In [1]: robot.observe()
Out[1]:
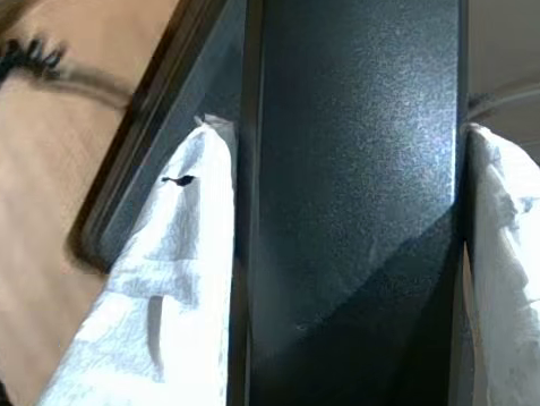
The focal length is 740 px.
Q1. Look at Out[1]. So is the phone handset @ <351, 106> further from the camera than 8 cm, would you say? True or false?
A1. true

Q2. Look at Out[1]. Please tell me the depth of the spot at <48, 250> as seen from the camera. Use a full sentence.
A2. From where the picture was taken, the spot at <48, 250> is about 34.7 cm away.

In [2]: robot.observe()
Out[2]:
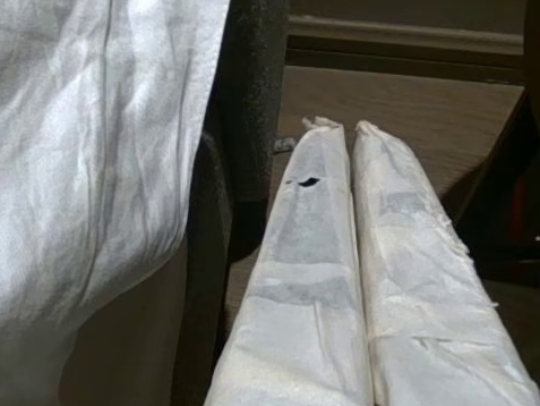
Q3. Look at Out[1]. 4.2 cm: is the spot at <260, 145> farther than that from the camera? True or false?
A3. true

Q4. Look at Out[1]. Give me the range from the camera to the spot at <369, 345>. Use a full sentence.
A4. The camera's distance to the spot at <369, 345> comes out to 9.7 cm.

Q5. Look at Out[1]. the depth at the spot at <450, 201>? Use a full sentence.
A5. The depth at the spot at <450, 201> is 9.9 cm.

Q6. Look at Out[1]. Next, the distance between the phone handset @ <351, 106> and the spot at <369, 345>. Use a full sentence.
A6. The estimated distance from the spot at <369, 345> to the phone handset @ <351, 106> is 3.2 cm.

